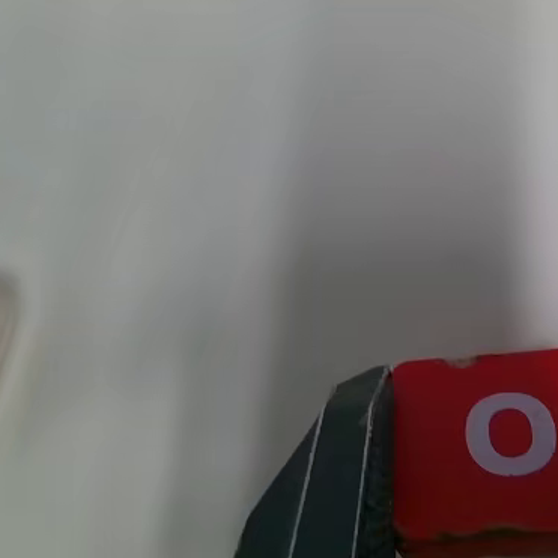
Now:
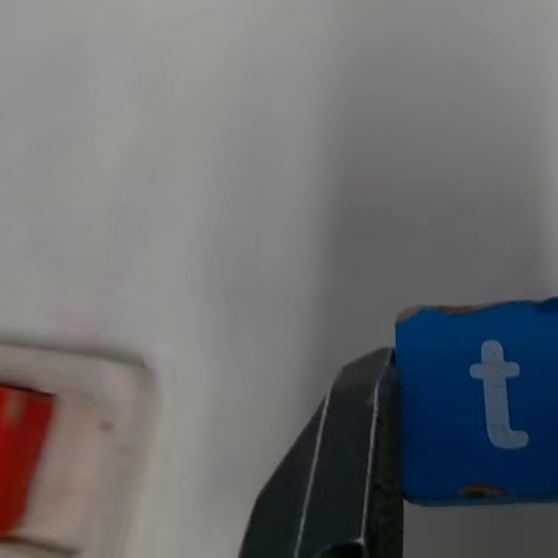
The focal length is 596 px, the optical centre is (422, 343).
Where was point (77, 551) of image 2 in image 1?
out of view
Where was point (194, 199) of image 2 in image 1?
[68, 111]
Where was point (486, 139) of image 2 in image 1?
[337, 49]
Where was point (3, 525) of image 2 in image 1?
out of view
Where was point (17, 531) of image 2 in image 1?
out of view
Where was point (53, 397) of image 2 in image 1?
out of view
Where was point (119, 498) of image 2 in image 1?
out of view
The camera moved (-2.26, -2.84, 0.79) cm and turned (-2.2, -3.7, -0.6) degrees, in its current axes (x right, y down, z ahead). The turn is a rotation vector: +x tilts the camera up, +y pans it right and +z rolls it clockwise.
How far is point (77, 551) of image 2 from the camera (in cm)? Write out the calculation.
Same point in image 1: out of view, so can't triangulate
Depth by eye ≈ 12.0 cm
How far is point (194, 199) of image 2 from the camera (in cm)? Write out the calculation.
Same point in image 1: (68, 111)
Lens distortion: too large to triangulate
Depth by eye ≈ 13.3 cm
